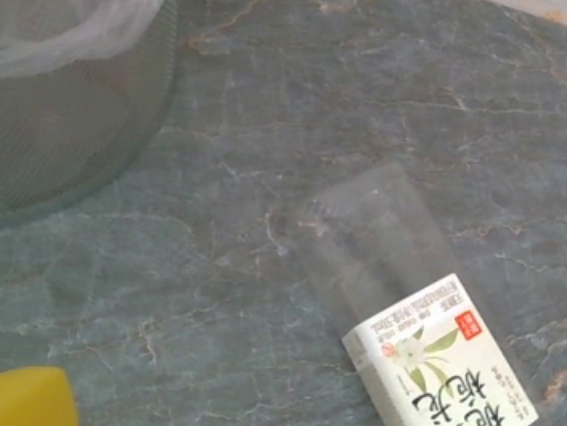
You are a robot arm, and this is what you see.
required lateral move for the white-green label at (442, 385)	right
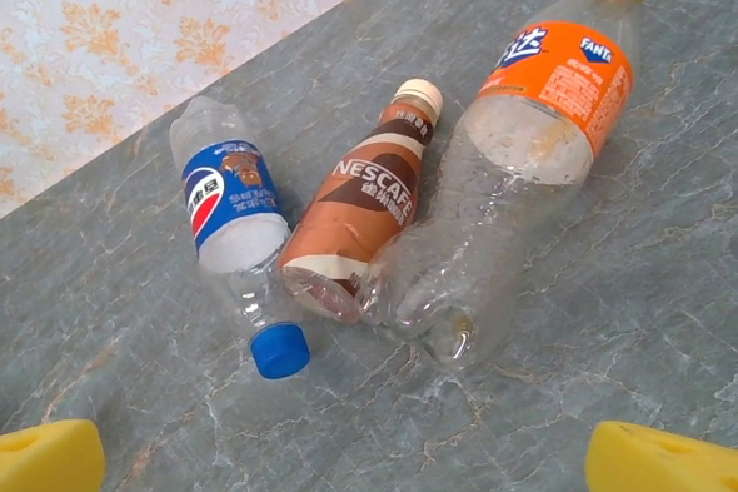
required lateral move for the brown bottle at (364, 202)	right
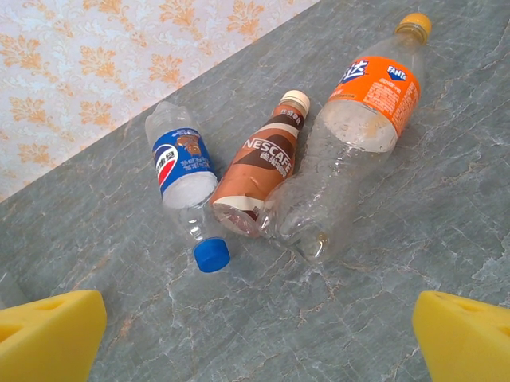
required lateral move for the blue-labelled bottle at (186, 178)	left
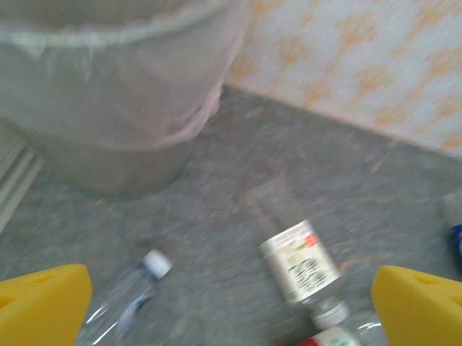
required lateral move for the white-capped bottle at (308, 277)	right
